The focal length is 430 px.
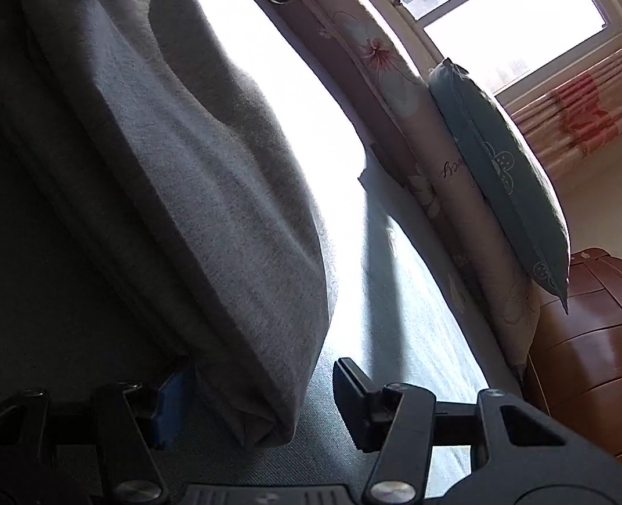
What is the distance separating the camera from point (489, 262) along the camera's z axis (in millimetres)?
1060

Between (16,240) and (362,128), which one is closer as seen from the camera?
(16,240)

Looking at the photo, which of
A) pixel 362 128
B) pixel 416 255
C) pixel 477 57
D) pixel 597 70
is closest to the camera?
pixel 416 255

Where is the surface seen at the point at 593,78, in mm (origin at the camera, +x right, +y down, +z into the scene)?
(1721, -1040, 2035)

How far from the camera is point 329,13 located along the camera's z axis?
3.127 ft

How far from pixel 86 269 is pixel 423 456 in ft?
0.436

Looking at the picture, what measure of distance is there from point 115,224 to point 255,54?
0.442 meters

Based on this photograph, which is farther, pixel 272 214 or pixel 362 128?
pixel 362 128

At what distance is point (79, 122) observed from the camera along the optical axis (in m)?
0.138

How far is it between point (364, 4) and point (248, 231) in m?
0.990

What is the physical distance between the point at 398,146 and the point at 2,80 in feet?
3.189

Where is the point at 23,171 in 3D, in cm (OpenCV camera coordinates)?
(-10.9, -3.2, 13.7)

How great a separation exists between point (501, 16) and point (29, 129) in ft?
9.519

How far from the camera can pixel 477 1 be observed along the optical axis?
2.254 meters

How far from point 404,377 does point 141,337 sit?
263mm

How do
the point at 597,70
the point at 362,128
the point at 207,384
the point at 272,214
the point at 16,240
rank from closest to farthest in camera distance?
the point at 16,240, the point at 207,384, the point at 272,214, the point at 362,128, the point at 597,70

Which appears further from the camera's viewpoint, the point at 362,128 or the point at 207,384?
the point at 362,128

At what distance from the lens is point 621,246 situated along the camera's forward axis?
160.1 centimetres

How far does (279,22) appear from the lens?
2.828 ft

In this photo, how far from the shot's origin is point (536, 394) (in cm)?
108.1

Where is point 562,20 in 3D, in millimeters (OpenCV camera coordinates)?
(1672, -1501, 2163)

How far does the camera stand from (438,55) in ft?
7.750

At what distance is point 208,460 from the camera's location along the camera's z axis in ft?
0.493
